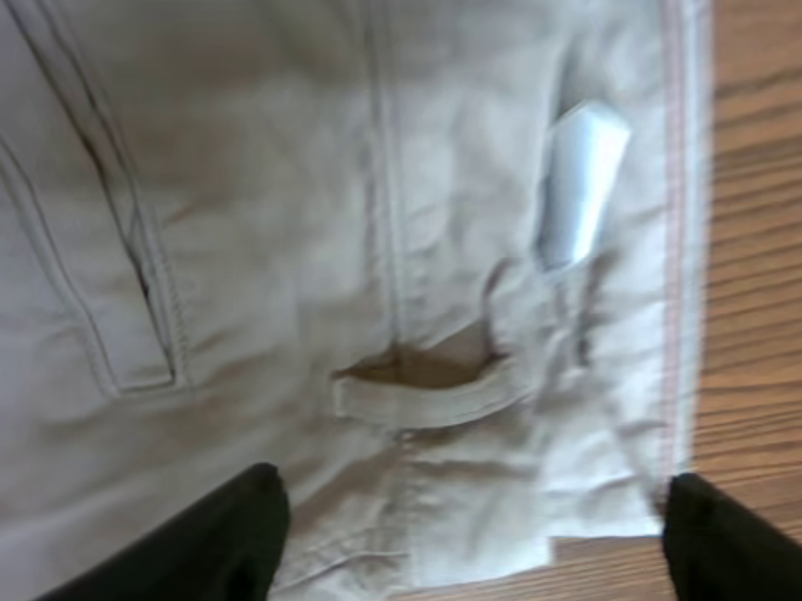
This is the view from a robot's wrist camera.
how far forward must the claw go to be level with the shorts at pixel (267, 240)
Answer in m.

About 0.091 meters

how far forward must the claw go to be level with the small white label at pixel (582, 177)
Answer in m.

About 0.108 meters

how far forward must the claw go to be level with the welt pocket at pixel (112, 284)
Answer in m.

About 0.082 meters

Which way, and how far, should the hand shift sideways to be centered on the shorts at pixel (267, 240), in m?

0.064 meters to the left

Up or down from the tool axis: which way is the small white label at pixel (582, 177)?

Up

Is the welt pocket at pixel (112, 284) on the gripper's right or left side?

Left

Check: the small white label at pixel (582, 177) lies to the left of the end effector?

No

